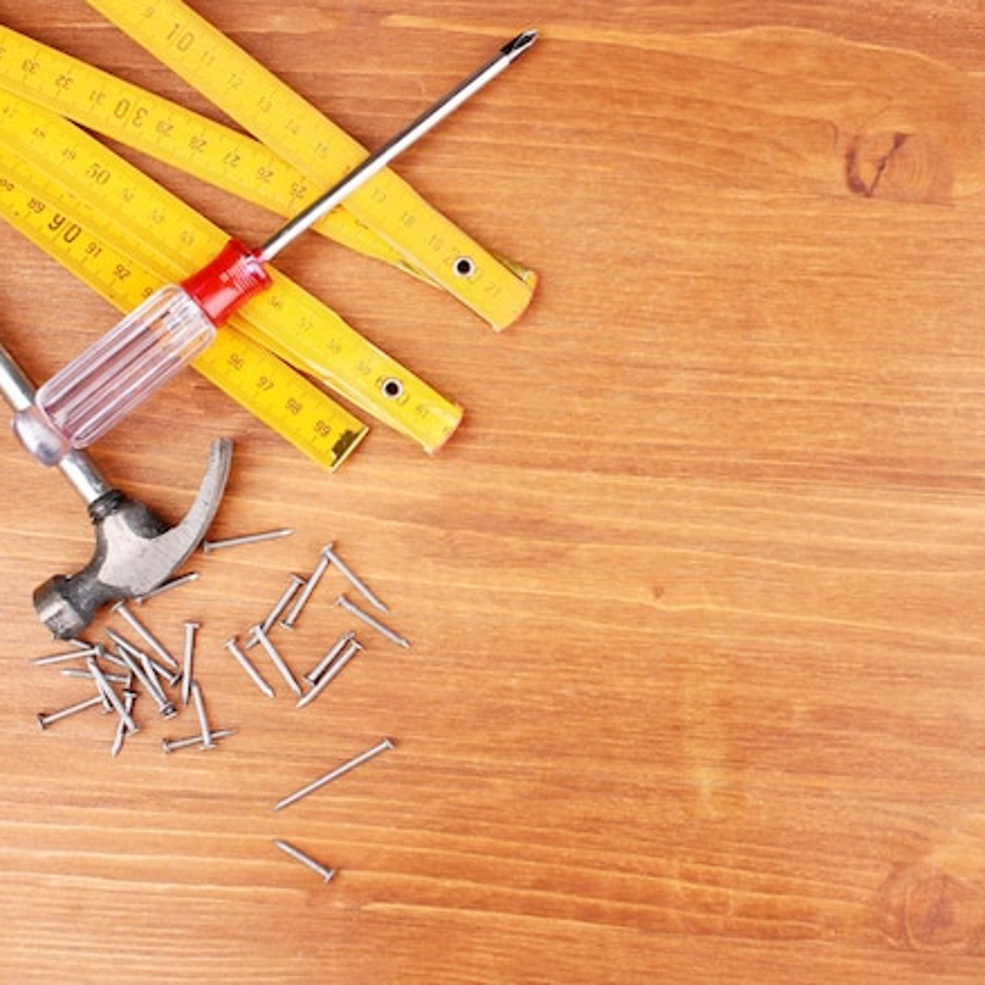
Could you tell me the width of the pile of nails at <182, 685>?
Roughly 0.106 metres.
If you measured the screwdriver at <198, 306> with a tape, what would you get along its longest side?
Roughly 0.176 metres.
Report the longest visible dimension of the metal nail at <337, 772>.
Roughly 0.038 metres.
